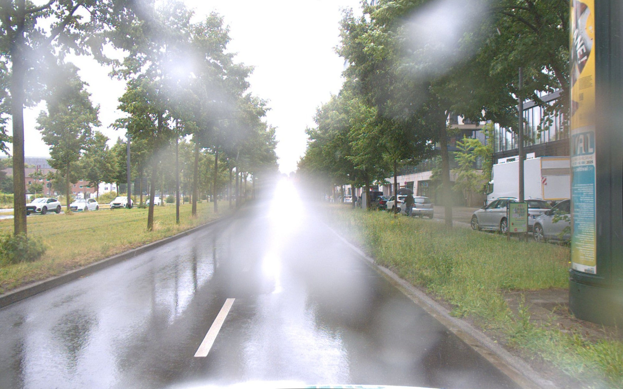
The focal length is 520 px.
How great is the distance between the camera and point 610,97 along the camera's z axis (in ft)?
19.8

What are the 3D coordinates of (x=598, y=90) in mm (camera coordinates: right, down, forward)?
(3354, -1150, 6243)

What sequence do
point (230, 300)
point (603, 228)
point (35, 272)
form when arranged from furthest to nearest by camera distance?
point (35, 272), point (230, 300), point (603, 228)

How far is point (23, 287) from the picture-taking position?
26.7 ft

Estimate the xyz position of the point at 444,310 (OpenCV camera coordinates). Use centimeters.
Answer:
(177, 159, 729)

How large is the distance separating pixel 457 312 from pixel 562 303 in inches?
56.7

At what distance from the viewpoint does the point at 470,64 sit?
12.7 metres

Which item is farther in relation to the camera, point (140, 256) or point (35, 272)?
point (140, 256)

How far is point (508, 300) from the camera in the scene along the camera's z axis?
7.37 metres

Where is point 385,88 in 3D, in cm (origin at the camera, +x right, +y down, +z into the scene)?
(315, -450, 2408)

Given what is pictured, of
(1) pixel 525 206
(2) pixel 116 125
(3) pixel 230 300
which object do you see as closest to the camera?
(3) pixel 230 300

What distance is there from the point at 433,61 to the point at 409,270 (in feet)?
14.7

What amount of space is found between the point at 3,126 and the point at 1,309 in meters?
28.1

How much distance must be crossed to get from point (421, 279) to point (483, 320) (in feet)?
8.82

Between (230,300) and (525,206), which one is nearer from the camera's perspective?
(230,300)

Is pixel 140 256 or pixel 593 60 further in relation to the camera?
pixel 140 256

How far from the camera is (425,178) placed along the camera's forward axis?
73901mm

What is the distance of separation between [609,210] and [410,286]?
3.65 meters

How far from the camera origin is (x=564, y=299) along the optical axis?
7.57m

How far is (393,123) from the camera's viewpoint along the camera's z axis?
22.7m

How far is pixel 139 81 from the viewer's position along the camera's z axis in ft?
65.4

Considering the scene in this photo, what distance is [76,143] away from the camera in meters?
41.8

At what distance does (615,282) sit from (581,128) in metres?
1.80
